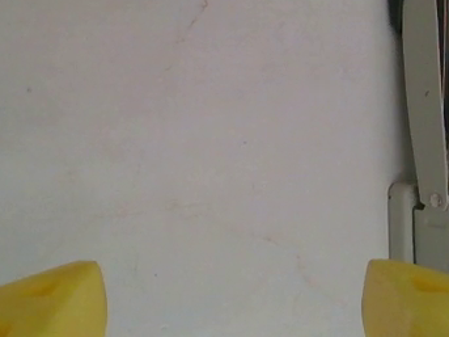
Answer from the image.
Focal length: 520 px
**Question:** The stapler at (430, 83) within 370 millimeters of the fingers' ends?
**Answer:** Yes.

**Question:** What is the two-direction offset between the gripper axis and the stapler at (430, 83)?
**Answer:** Right by 89 millimeters, then down by 23 millimeters.

